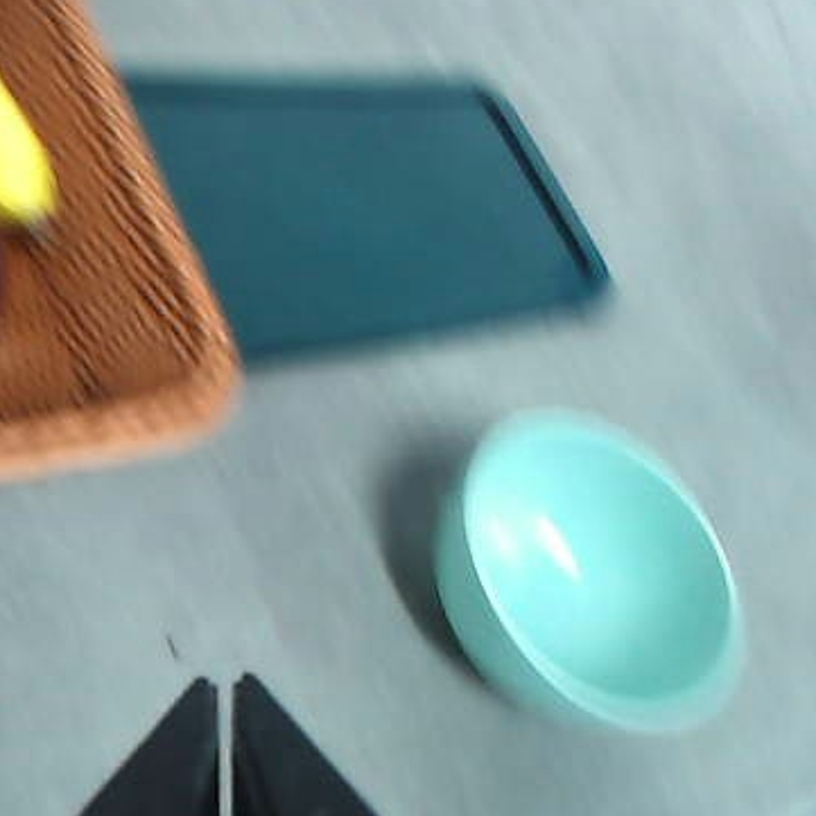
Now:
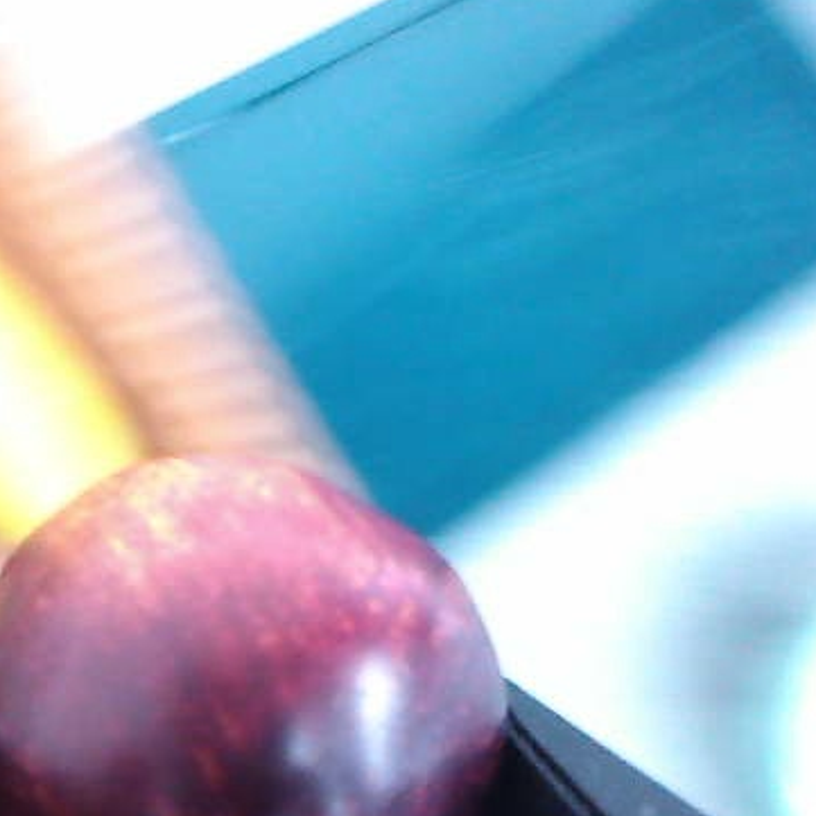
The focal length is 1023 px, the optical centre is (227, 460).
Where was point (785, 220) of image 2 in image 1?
[495, 266]
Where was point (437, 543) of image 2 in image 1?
hidden
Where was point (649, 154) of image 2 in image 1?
[420, 201]
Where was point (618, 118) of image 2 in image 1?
[405, 176]
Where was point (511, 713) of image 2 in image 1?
on the gripper
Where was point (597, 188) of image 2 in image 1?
[384, 206]
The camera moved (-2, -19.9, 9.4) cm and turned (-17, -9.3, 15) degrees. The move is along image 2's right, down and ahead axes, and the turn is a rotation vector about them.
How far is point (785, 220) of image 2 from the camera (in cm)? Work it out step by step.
In image 1: (495, 266)
Lens distortion: small
Corrected for the turn = (495, 266) rotated by (17, 9.3, -15) degrees = (611, -201)
Disparity in y = -201 - 220 = -421 px
Pixels from centre = -201 - 460 = -661 px
Depth = (focal length · move down - pixels from centre · move ahead) / disparity = (1023 · (-19.9) - (-661) · 9.4) / (-421) = (-20357.7 - (-6213.4)) / (-421) = -14144.3 / (-421) = 33.6 cm
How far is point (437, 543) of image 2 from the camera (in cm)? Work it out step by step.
In image 1: hidden, so can't triangulate
Depth by eye ≈ 29.7 cm
